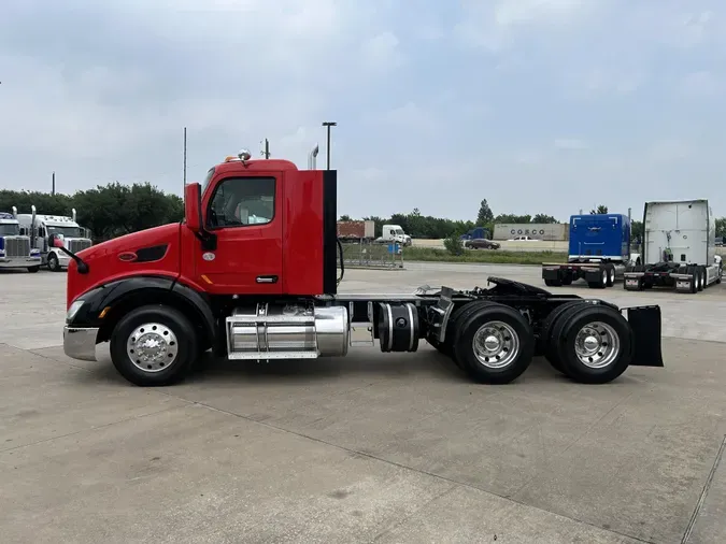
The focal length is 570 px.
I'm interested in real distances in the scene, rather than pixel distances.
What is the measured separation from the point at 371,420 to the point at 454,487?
159 centimetres

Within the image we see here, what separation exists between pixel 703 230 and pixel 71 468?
76.5ft

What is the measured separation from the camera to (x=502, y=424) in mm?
5496

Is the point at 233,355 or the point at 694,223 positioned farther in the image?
the point at 694,223

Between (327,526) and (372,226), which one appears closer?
(327,526)

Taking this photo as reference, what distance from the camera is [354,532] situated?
3.43 metres

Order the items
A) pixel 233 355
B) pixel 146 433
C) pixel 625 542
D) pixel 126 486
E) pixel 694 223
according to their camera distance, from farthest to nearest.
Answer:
pixel 694 223, pixel 233 355, pixel 146 433, pixel 126 486, pixel 625 542

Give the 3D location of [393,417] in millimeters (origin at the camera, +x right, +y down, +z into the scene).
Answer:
(301, 1458, 5656)

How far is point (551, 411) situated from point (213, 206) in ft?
14.8

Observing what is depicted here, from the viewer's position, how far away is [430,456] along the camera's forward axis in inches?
183

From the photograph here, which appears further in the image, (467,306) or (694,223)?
(694,223)

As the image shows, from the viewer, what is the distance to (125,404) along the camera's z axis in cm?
602

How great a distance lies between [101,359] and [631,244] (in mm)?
26603

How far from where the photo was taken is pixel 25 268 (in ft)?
100

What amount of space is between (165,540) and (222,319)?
13.5 ft

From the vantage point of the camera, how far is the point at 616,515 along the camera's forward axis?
3.68 m

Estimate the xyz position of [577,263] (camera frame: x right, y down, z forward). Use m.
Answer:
(8.69, -0.33, 22.94)

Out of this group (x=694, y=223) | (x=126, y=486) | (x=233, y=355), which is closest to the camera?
(x=126, y=486)

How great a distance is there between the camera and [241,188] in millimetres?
6883

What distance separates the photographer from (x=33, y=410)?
19.0ft

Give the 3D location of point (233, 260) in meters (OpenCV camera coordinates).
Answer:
(-1.58, -0.14, 6.91)

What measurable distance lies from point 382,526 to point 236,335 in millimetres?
3695

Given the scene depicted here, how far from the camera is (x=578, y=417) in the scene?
18.8 feet
